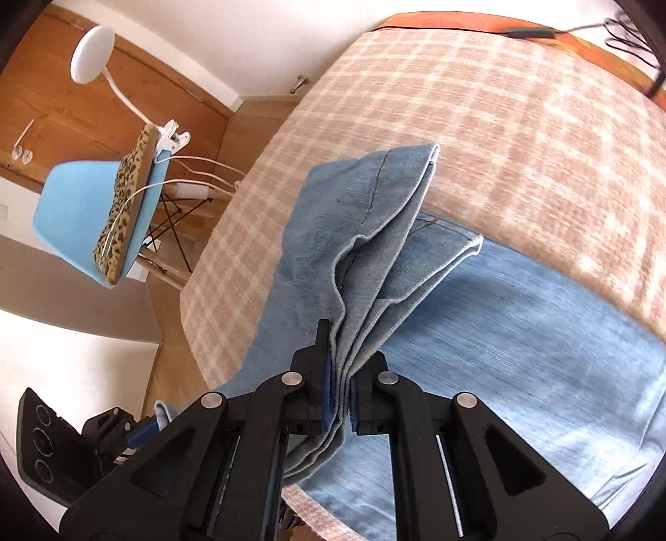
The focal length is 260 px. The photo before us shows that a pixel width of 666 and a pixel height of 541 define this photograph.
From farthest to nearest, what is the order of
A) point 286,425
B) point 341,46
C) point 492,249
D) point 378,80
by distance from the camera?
1. point 341,46
2. point 378,80
3. point 492,249
4. point 286,425

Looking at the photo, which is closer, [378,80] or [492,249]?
[492,249]

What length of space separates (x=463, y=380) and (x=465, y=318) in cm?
3.4

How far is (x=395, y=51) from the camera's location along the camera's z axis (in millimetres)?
245

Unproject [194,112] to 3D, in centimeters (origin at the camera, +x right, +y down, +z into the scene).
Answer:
(-75.7, -82.1, 107.8)

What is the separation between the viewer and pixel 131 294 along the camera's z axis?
1159 mm

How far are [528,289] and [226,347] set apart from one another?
272mm

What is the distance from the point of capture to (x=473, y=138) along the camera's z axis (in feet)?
0.547

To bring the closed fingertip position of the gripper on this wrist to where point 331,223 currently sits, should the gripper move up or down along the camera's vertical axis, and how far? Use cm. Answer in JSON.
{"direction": "up", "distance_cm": 5.8}

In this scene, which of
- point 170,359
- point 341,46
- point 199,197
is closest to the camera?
point 341,46

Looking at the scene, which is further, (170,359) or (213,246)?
(170,359)

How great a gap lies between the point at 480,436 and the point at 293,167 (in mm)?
279

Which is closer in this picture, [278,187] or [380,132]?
[380,132]

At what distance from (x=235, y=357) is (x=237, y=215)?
17.0 centimetres

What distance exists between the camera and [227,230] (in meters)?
0.309

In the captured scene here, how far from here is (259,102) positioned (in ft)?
3.748

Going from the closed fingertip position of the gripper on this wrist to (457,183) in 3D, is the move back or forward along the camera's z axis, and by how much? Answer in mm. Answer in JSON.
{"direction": "forward", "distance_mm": 37}

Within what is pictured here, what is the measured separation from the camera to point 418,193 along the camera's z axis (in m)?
0.118

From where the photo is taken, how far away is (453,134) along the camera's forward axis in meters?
0.177

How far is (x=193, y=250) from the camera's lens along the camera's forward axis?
1055 millimetres

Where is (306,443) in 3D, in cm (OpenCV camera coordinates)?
(-1.1, 7.7, 9.1)

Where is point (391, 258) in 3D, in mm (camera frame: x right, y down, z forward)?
(24, -2, 106)

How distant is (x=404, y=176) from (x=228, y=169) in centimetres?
115.5

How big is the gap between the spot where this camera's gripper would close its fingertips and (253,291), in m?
0.143

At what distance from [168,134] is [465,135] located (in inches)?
23.77

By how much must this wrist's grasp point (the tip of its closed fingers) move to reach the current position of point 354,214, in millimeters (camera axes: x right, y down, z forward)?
(10, -62, 2)

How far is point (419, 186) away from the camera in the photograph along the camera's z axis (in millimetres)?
119
